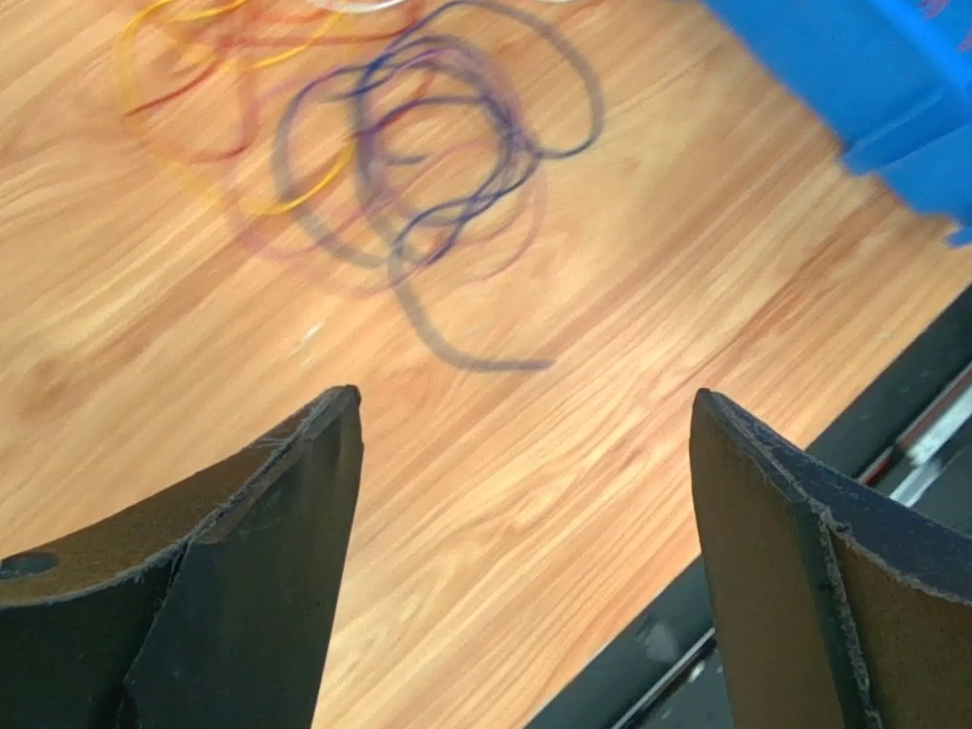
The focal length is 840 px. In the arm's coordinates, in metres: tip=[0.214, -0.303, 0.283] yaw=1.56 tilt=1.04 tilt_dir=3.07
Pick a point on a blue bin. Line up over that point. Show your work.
Blue bin: at (958, 137)
Where the gripper would land: (469, 432)
Error right in the picture ≈ 0.211 m
Error up in the picture ≈ 0.130 m
Picture right, in the arm's axes = (cos(yaw), sin(yaw)) = (cos(1.56), sin(1.56)) = (0.011, 1.000)
Picture up, in the arm's axes = (-sin(yaw), cos(yaw)) = (-1.000, 0.011)
Move = error right · picture right + error up · picture up = 0.211 · (0.011, 1.000) + 0.130 · (-1.000, 0.011) = (-0.128, 0.212) m
Goal = tip + move = (0.214, -0.303) + (-0.128, 0.212) = (0.086, -0.091) m
Length of the move = √((-0.128)² + 0.212²) = 0.248 m
Lined up already (within 0.02 m)? 0.248 ≥ 0.02, so no
